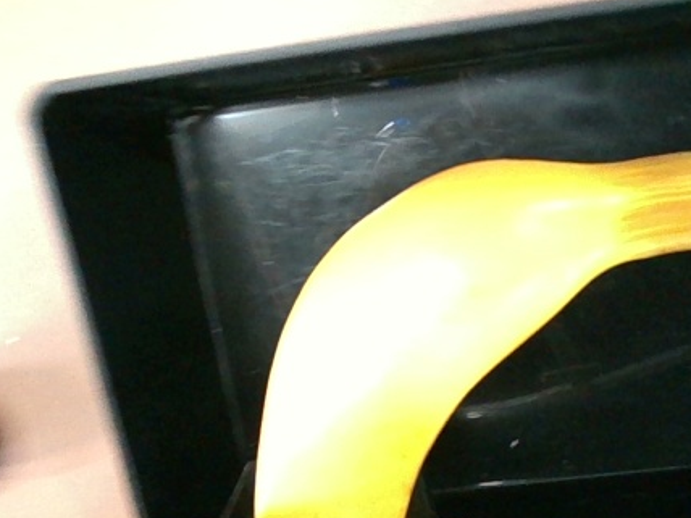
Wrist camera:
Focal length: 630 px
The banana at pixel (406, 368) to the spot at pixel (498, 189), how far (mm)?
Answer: Straight line: 35 millimetres.
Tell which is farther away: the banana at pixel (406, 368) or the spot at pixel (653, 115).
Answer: the spot at pixel (653, 115)
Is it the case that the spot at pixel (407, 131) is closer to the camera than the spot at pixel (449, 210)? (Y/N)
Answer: N
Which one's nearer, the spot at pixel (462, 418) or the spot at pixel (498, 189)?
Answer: The spot at pixel (498, 189) is closer.
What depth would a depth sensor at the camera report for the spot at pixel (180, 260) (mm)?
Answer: 299 millimetres from the camera.
